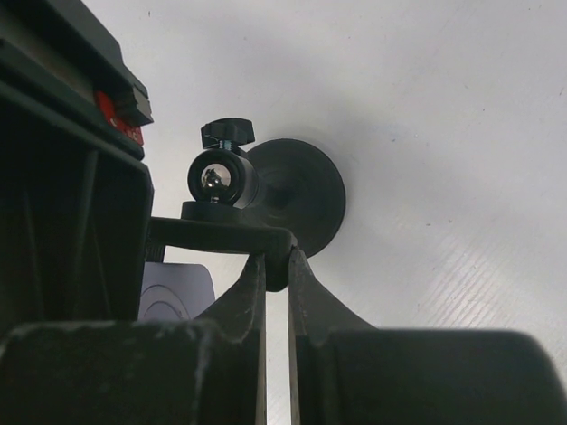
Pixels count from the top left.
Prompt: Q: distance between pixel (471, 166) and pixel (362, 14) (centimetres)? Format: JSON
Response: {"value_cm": 17.0}

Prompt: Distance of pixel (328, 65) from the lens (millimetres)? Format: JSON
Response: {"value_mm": 333}

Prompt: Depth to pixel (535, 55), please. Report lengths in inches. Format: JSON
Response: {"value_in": 10.9}

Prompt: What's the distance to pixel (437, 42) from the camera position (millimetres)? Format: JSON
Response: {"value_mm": 301}

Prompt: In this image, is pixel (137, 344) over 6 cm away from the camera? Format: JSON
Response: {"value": false}

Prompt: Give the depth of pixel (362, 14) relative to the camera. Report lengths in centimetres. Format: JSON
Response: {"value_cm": 32.5}

